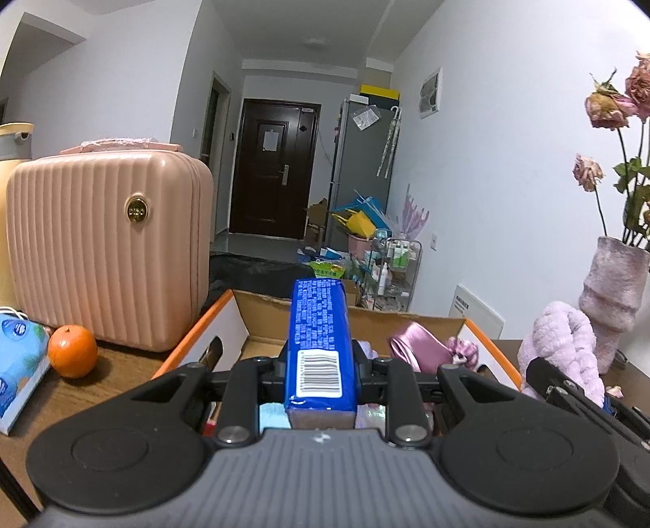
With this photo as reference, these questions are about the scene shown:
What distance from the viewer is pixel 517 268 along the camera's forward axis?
965 mm

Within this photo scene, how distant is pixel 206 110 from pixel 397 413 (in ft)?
11.45

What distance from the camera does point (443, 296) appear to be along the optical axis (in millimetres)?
1563

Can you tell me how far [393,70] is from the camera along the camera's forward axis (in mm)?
2946

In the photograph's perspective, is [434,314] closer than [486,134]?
No

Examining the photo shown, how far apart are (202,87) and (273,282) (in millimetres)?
2607

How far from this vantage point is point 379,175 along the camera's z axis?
2.81 metres

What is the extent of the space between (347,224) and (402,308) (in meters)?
0.94

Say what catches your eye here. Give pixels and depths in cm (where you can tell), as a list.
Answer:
- pink ribbed case (110, 247): 26.9 cm
- open cardboard box (239, 320): 38.3 cm
- blue wrapped pack (318, 338): 11.8 cm
- blue tissue pack (18, 357)

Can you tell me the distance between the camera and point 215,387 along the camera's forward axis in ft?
0.30

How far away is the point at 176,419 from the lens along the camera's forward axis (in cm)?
6.0

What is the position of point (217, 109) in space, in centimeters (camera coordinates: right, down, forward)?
(-138.9, -211.9, 341.7)

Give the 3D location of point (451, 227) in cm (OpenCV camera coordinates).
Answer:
(69.7, -23.9, 153.7)

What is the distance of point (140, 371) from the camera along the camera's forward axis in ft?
0.95

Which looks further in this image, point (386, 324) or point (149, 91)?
point (149, 91)

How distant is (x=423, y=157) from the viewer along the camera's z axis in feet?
6.61

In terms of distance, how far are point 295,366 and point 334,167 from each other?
9.459 ft

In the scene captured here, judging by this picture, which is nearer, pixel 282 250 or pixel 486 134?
pixel 486 134
